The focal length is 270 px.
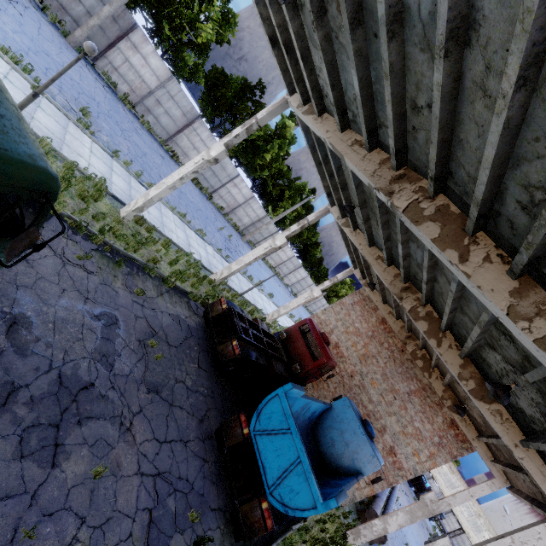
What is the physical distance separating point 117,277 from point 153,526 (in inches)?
252

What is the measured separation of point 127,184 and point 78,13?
37.7 ft

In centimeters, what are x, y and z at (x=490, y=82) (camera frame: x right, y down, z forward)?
(265, -232, 333)

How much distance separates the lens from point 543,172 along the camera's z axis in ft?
10.6

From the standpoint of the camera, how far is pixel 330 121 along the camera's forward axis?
26.2 ft

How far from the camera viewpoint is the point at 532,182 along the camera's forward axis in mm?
3445

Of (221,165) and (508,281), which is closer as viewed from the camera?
(508,281)

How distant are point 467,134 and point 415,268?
6.17 metres

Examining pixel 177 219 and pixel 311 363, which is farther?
pixel 177 219

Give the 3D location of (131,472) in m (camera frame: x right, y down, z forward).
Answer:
(-3.00, 4.23, 5.80)

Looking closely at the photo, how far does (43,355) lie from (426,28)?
8536 mm

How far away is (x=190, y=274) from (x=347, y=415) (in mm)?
9502

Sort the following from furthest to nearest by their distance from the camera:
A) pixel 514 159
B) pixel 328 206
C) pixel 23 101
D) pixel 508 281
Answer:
pixel 328 206 > pixel 23 101 > pixel 508 281 > pixel 514 159

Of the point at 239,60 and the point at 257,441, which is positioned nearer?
the point at 257,441

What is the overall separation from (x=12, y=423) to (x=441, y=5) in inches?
330

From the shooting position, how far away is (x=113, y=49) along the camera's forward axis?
16.8 meters

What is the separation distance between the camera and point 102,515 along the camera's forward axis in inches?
194

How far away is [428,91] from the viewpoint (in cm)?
437

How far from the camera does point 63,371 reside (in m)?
5.64

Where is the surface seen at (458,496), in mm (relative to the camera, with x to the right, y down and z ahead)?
(8485, 10202, 12484)

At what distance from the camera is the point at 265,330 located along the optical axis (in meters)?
14.0

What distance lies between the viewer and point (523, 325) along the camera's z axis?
398cm

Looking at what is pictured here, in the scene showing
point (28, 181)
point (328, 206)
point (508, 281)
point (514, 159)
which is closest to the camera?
point (28, 181)
